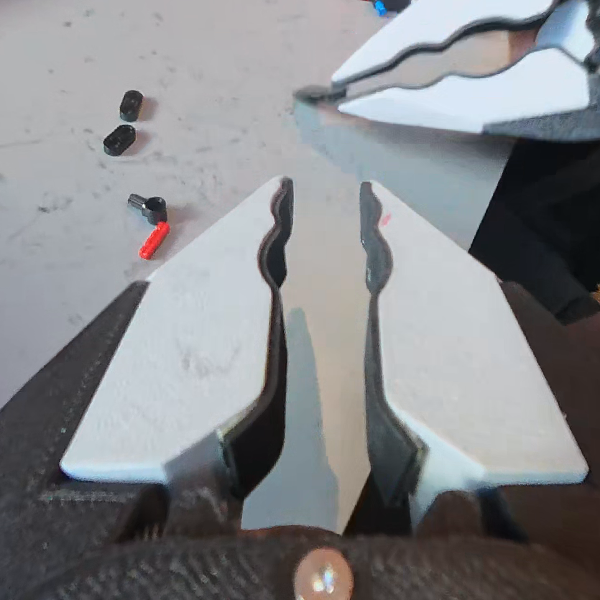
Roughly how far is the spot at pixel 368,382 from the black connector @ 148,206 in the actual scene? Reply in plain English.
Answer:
The direct distance between the spot at pixel 368,382 and the black connector @ 148,206 works out to 5.3 in.
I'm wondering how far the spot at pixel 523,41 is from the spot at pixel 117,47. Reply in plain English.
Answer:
The direct distance between the spot at pixel 117,47 and the spot at pixel 523,41 works out to 7.8 in.
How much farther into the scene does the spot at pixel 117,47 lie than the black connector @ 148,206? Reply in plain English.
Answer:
In this image, the spot at pixel 117,47 is behind the black connector @ 148,206 by roughly 1.5 in.
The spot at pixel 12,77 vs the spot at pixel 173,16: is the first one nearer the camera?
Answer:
Yes.
